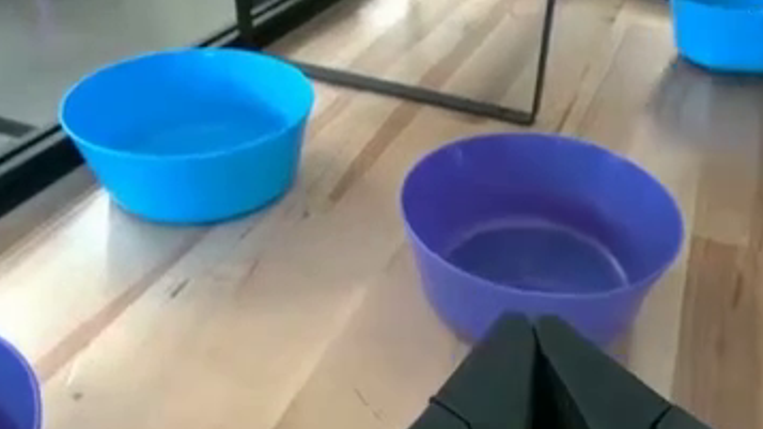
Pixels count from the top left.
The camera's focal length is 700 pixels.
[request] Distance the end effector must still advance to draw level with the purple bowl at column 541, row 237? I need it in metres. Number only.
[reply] 0.220
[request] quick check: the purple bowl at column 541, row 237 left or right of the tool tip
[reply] right
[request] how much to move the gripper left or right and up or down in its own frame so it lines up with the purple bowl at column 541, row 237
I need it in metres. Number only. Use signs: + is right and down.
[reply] 0.020, 0.061
